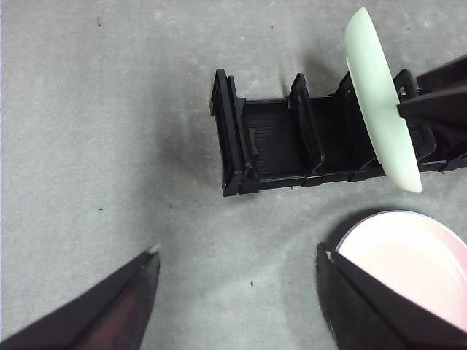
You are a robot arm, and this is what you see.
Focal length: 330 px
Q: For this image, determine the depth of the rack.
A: 16.2 in
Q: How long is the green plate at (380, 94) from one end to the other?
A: 6.8 in
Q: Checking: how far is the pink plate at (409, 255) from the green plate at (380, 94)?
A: 8.7 in
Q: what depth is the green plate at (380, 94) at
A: 11.0 in
